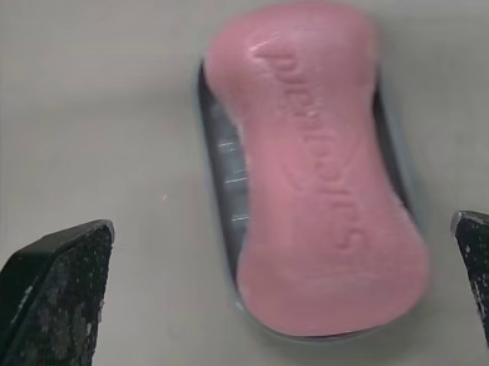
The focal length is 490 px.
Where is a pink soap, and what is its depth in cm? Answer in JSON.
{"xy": [334, 262], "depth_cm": 11.9}
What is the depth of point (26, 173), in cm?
16.1
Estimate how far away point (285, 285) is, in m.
0.12
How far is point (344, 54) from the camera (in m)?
0.13
